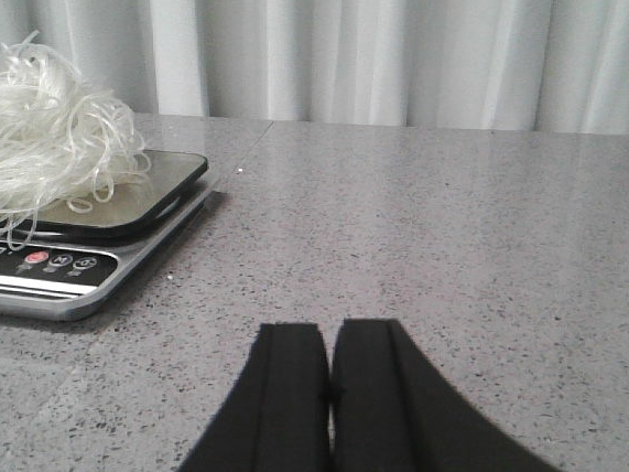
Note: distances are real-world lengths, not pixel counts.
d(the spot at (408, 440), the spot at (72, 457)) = 7.4 in
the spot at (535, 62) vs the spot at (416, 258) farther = the spot at (535, 62)
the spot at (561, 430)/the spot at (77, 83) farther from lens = the spot at (77, 83)
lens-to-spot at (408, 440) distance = 3.0 in
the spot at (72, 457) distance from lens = 8.6 in
